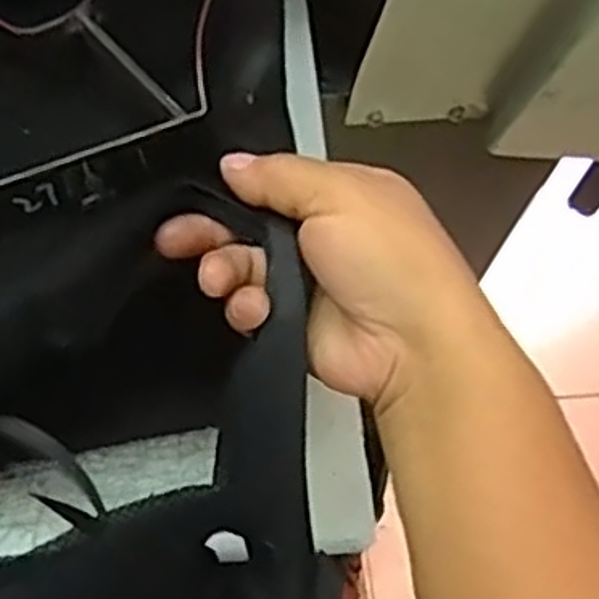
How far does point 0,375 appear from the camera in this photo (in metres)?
0.40

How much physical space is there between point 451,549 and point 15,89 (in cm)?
31.9

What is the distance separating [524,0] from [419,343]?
273mm

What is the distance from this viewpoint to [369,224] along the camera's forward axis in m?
0.33

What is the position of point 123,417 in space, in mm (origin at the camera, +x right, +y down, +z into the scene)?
(-88, 59, 443)

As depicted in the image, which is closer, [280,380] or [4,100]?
[280,380]

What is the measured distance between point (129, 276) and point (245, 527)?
0.12 metres

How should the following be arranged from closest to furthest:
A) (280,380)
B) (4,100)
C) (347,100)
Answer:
(280,380)
(4,100)
(347,100)

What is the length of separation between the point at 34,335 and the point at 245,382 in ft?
0.30

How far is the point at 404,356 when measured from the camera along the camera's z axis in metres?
0.34

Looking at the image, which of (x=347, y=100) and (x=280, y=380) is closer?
(x=280, y=380)

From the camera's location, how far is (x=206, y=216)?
0.38 m

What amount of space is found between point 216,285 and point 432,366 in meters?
0.09

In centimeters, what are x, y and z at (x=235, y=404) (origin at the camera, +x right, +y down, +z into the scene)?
(-2.6, 4.4, 37.1)

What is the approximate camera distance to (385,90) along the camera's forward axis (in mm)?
621

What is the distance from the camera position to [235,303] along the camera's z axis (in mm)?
352

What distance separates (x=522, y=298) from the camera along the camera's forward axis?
2.67 m

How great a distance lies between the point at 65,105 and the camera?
478 mm

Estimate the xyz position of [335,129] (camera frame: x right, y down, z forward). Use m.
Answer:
(0.023, -0.113, 0.643)

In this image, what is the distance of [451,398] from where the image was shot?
12.75 inches

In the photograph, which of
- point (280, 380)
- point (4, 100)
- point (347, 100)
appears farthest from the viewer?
point (347, 100)

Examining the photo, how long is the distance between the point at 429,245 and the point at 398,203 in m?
0.02
